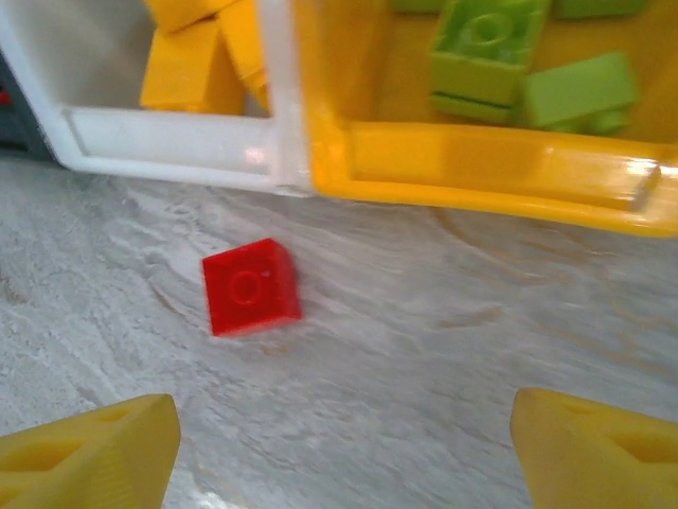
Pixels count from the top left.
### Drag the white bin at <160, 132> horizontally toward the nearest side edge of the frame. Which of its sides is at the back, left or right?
Right.

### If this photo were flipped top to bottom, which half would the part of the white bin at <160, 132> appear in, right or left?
Left.

